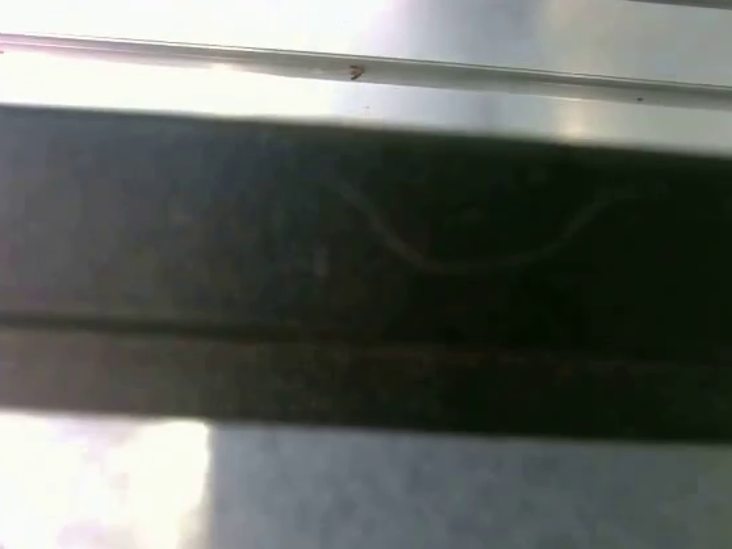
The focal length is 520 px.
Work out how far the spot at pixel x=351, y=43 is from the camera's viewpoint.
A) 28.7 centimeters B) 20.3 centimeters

B

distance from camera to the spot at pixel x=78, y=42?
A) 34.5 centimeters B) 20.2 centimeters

B

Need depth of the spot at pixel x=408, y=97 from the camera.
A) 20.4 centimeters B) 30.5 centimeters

A

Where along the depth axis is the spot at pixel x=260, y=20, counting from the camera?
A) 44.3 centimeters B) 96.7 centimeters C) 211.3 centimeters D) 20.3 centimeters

D

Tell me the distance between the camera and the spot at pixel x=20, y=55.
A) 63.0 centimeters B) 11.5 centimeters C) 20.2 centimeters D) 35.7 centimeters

C

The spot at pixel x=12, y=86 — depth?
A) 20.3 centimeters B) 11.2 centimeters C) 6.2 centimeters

A

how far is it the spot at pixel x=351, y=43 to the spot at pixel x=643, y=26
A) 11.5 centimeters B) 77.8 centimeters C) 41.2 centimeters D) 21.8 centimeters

A

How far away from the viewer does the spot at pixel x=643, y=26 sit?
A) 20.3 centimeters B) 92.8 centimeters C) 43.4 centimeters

A

